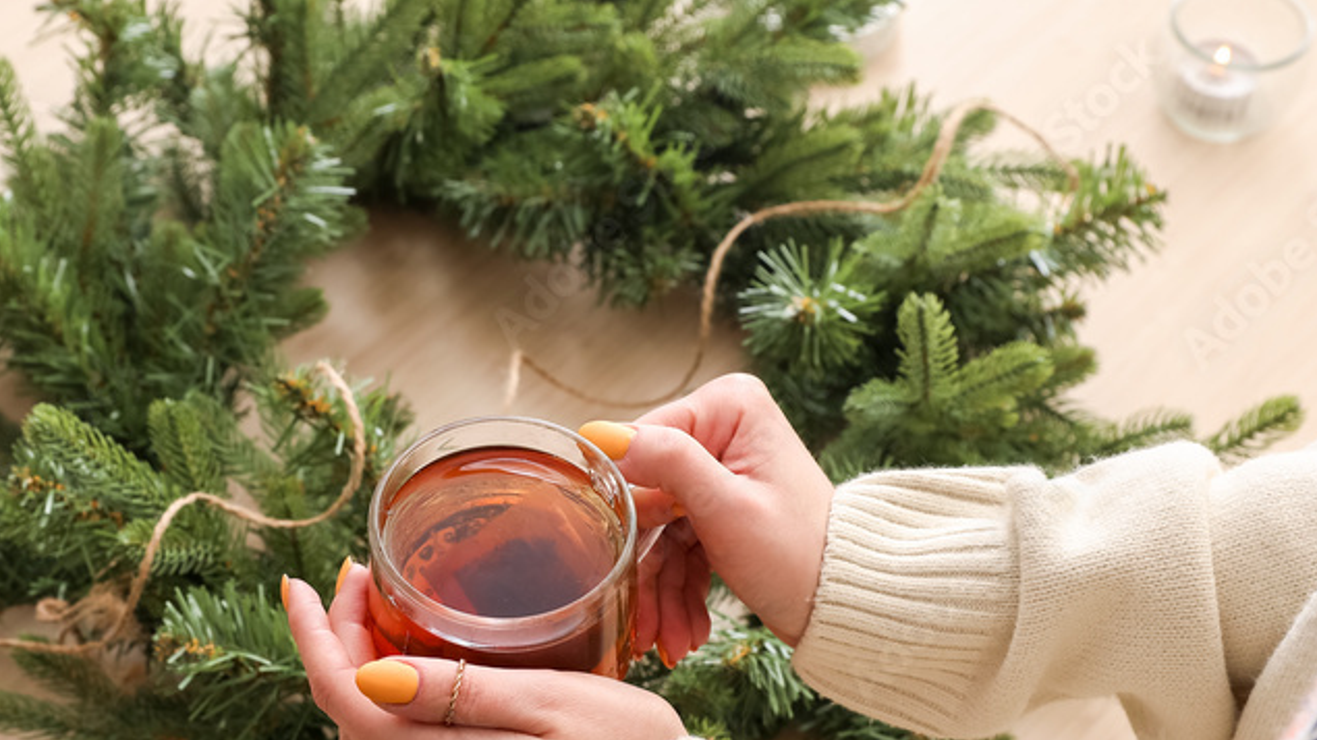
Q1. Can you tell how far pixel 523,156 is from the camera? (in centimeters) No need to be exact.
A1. 84 cm

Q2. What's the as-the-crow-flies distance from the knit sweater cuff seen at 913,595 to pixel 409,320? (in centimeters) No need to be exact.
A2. 31 cm

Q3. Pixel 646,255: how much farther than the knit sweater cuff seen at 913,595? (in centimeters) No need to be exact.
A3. 21 cm

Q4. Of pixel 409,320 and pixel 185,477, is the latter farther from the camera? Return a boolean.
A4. false

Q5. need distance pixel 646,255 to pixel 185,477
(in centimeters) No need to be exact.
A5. 24 cm

